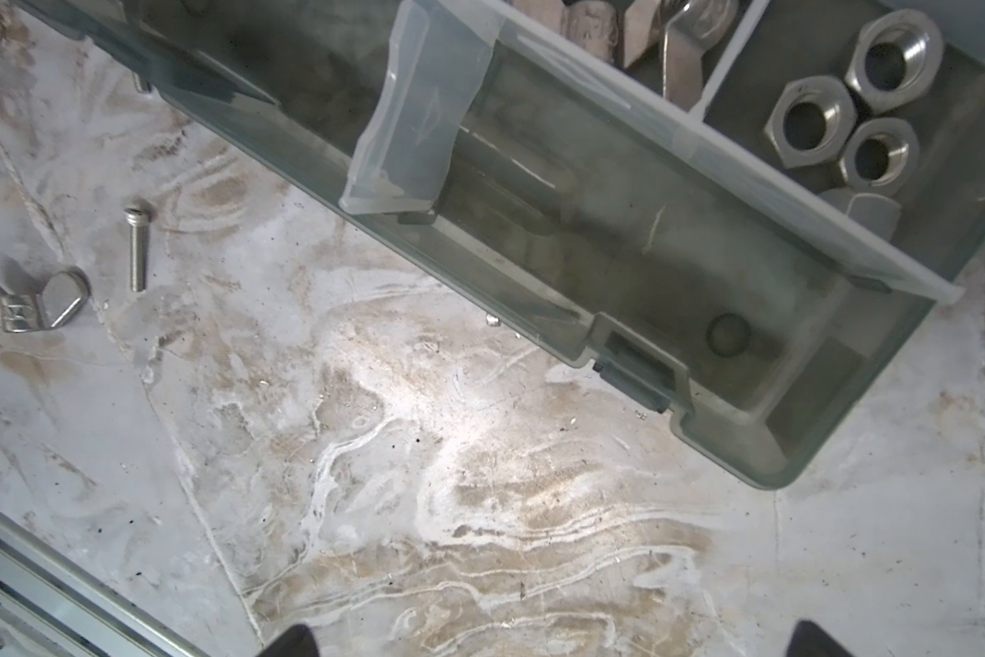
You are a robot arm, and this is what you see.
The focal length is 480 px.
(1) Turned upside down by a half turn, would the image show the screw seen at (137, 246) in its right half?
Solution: yes
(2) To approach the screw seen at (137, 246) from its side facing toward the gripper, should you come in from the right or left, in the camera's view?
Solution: right
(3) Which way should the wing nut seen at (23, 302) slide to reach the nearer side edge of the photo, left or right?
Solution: left
